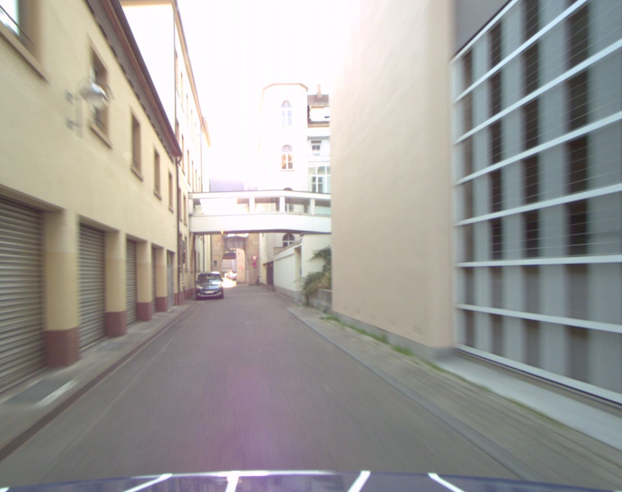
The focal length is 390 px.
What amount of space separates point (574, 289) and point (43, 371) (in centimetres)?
757

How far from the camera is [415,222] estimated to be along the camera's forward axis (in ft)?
21.8

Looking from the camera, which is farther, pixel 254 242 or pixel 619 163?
pixel 254 242

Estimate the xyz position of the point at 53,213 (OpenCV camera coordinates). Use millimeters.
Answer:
(-4312, -571, 5802)

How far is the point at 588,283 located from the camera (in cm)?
416

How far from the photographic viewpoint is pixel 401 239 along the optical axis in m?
7.15

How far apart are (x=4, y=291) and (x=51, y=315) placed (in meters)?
1.13

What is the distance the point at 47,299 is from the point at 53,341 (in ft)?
2.51

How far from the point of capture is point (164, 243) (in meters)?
16.0

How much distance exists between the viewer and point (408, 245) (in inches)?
272

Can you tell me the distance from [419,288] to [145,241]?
31.2 ft

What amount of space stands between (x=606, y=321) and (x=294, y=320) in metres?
10.3

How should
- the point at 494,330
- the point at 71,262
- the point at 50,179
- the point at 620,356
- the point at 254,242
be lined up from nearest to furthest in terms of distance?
the point at 620,356 → the point at 494,330 → the point at 50,179 → the point at 71,262 → the point at 254,242

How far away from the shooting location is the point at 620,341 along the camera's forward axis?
383 cm

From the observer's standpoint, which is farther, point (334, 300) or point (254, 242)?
point (254, 242)

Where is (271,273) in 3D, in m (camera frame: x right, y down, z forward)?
(-3.63, 2.42, 32.73)

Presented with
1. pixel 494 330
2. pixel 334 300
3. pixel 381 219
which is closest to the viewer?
pixel 494 330

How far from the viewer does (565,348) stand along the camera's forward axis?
14.3 ft

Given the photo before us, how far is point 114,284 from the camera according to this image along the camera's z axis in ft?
30.7

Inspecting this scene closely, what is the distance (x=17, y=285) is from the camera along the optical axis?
5.75m

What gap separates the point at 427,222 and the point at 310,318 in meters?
8.02

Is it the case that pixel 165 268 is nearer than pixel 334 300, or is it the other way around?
pixel 334 300

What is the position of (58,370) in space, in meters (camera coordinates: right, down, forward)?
(-4.48, 2.19, 5.95)
